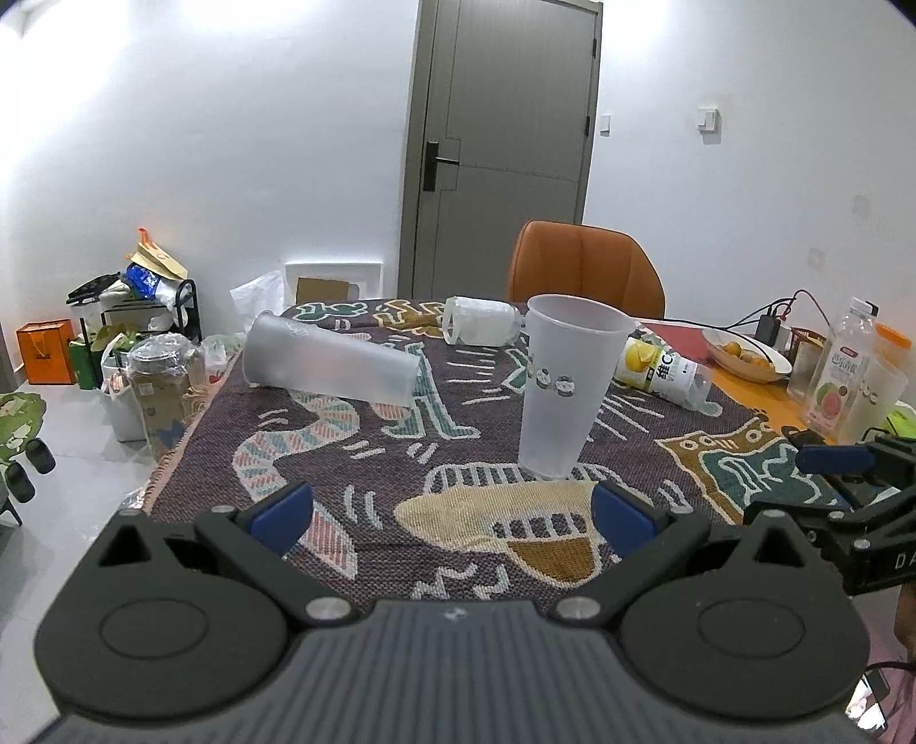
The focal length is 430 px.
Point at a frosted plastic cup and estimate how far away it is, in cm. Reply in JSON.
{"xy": [577, 339], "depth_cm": 28.8}
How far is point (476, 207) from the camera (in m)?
1.807
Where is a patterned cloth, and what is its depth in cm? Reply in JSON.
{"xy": [427, 507], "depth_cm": 31.7}
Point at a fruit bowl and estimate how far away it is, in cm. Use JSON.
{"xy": [761, 375], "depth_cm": 60.7}
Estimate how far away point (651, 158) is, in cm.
134.0
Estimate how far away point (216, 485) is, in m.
0.305
